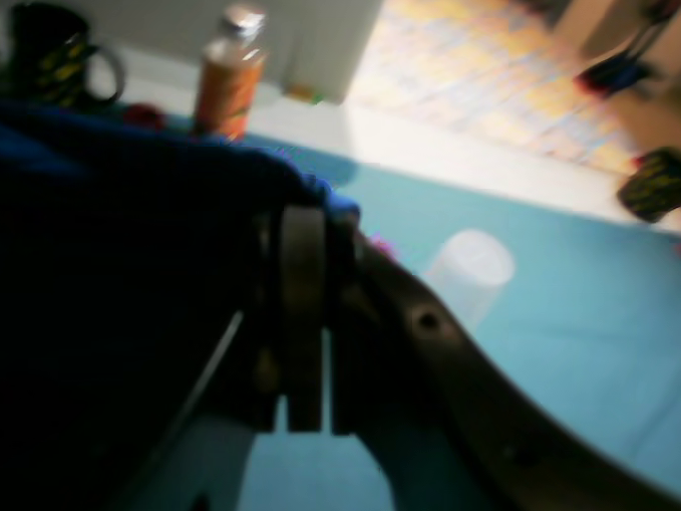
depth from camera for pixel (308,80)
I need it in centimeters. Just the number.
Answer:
83
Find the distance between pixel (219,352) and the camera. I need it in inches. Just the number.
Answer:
3
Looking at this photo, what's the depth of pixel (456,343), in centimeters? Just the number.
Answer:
8
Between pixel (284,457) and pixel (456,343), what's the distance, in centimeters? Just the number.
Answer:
38
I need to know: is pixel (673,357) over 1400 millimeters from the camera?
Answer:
no
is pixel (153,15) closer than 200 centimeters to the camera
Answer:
yes
